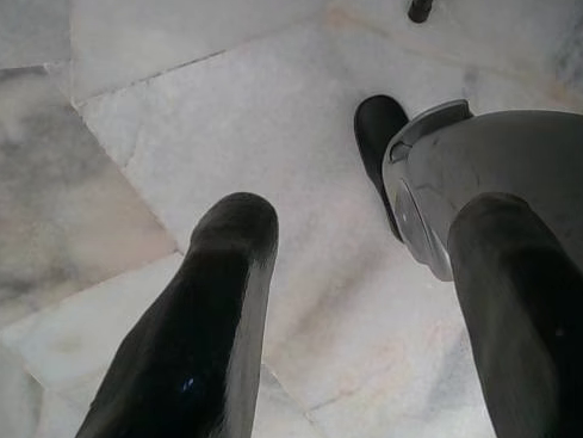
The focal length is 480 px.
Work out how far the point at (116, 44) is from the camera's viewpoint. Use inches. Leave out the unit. 22.9
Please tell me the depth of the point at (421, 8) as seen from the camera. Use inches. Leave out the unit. 20.3
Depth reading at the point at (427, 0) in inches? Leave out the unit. 19.7
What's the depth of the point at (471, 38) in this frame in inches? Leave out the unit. 21.2
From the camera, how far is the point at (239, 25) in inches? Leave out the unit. 22.1
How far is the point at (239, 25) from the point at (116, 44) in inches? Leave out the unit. 5.9
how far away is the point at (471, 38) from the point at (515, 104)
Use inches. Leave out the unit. 3.8
